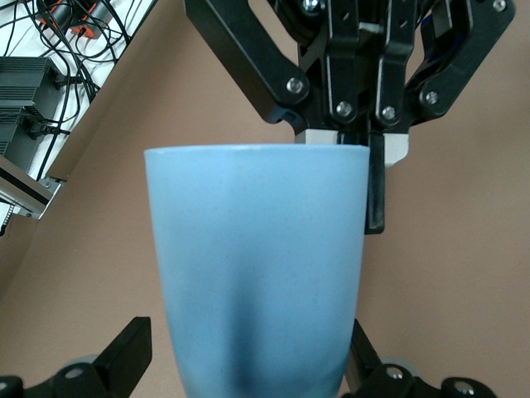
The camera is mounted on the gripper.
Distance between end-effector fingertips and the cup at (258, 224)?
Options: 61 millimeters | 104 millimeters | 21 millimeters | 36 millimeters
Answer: 104 millimeters
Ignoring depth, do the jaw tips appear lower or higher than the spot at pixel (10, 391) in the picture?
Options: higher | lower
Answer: higher
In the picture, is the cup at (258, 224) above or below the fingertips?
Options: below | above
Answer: above
